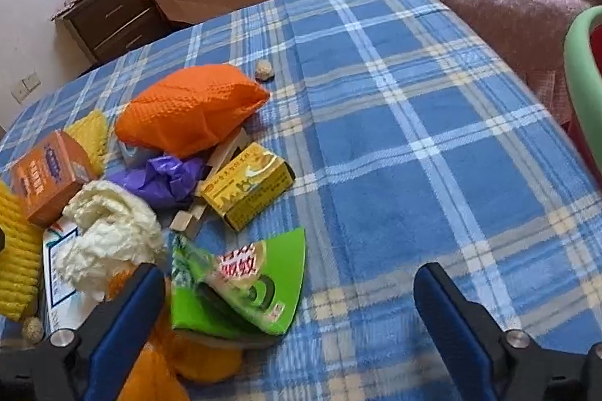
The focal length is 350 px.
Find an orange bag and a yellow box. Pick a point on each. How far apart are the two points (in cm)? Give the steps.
Orange bag: pixel (195, 107), depth: about 18.1 cm
Yellow box: pixel (255, 178), depth: about 17.2 cm
Offset across the image: about 5.1 cm
Depth offset = 18.1 - 17.2 = 0.9 cm
Total distance = sqrt(offset across the image^2 + depth offset^2) = sqrt(5.1^2 + 0.9^2) = 5.2 cm
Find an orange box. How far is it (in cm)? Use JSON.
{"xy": [53, 170], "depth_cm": 18.6}
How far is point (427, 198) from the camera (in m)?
0.16
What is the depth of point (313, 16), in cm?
30.8
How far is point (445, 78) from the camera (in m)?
0.21
